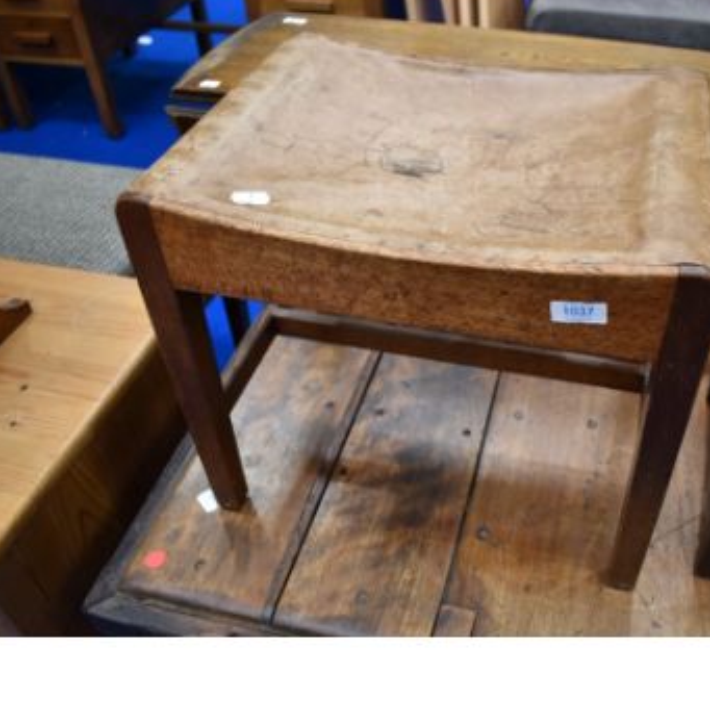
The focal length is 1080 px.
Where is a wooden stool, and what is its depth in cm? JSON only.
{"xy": [446, 234], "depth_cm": 90.3}
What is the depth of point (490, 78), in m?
1.131
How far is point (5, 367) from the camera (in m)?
1.172
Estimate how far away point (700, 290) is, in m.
0.819
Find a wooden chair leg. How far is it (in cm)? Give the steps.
Pixel: (665, 421)
Edges: (619, 588), (702, 271)
Apparent size = sqrt((702 - 619)^2 + (588 - 271)^2) = 328 px
Real size ≈ 27.0 cm
Depth = focal length * real size / apparent size = 1080 * 27.0 / 328 = 88.9 cm
